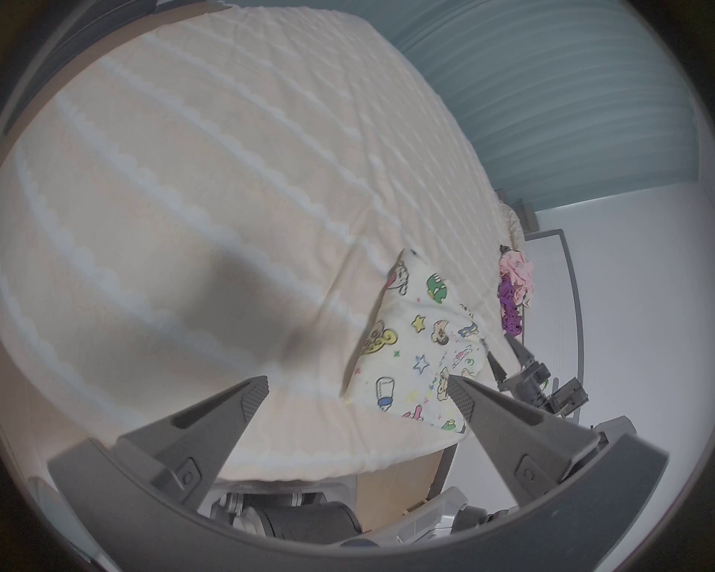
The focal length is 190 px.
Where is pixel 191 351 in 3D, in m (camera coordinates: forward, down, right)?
(0.107, 0.046, -0.117)

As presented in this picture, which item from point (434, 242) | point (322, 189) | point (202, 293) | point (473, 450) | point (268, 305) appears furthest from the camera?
point (473, 450)

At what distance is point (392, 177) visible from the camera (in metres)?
0.285

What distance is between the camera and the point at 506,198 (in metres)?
1.397

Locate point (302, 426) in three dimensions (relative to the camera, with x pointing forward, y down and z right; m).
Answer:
(0.149, 0.128, -0.050)

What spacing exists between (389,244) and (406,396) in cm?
19.0

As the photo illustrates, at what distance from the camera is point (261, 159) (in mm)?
155

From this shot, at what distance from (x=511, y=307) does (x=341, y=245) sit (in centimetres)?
82.0

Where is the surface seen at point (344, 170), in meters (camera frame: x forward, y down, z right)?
(0.220, -0.146, -0.015)

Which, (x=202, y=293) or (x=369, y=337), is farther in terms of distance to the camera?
(x=369, y=337)

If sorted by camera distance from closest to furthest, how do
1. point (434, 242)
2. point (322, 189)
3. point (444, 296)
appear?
1. point (322, 189)
2. point (444, 296)
3. point (434, 242)

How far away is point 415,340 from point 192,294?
21.0cm

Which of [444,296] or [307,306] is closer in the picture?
[307,306]

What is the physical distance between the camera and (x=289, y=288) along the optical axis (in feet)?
0.532

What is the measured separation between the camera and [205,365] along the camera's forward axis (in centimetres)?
11.1

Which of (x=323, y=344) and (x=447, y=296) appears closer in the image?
(x=323, y=344)

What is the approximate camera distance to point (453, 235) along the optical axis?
41.8cm

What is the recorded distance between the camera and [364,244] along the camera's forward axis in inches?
8.89

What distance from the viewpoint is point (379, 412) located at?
0.689ft

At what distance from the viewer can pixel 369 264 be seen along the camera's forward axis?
228mm

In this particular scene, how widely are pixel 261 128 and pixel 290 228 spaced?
0.121 metres

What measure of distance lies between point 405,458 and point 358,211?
0.376 metres

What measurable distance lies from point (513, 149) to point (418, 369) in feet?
5.745
